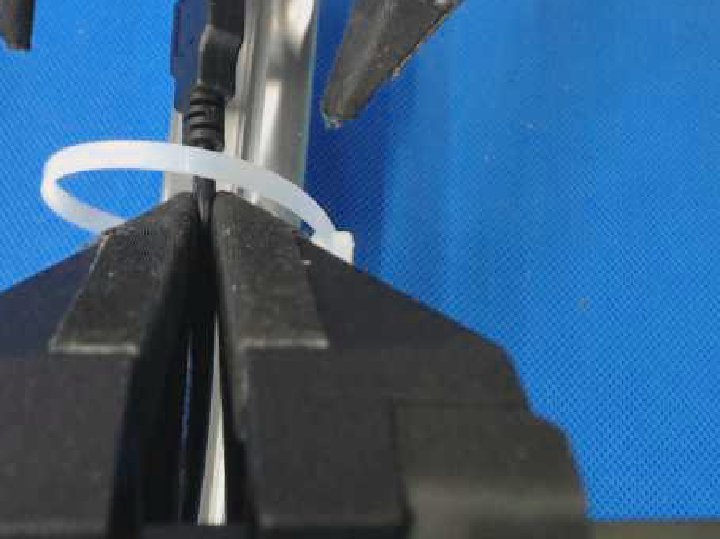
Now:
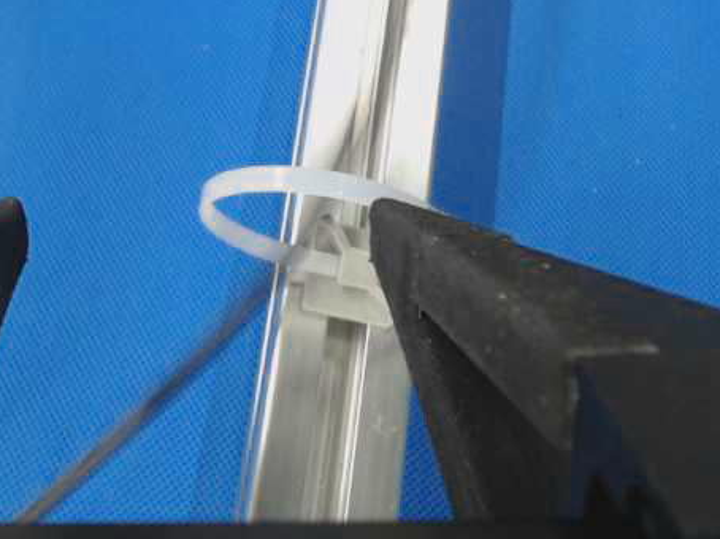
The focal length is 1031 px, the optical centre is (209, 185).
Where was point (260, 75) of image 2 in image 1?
[139, 58]
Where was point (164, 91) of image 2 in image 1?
[38, 80]
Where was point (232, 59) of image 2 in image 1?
[109, 43]
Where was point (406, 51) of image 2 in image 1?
[279, 23]
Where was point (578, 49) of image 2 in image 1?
[466, 15]
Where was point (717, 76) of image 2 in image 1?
[610, 35]
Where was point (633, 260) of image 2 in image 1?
[529, 227]
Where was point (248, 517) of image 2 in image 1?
hidden
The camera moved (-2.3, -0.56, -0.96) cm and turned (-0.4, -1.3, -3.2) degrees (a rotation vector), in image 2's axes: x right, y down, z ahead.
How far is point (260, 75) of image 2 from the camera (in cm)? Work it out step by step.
Same point in image 1: (139, 58)
Lens distortion: small
With the camera's turn undone = (139, 58) rotated by (0.4, 1.3, 3.2) degrees = (170, 48)
Shift in x = 170 − 260 = -90 px
Pixels from centre = 170 − 209 = -39 px
Depth = (focal length × move right − pixels from centre × move ahead) ÷ shift = (1031 × (-2.3) − (-39) × (-0.96)) ÷ (-90) = (-2371.3 − 37.44) ÷ (-90) = -2408.74 ÷ (-90) = 26.8 cm
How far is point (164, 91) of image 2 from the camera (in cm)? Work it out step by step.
Same point in image 1: (38, 80)
Lens distortion: small
With the camera's turn undone = (38, 80) rotated by (0.4, 1.3, 3.2) degrees = (68, 64)
Shift in x = 68 − 164 = -96 px
Pixels from centre = 68 − 209 = -141 px
Depth = (focal length × move right − pixels from centre × move ahead) ÷ shift = (1031 × (-2.3) − (-141) × (-0.96)) ÷ (-96) = (-2371.3 − 135.36) ÷ (-96) = -2506.66 ÷ (-96) = 26.1 cm
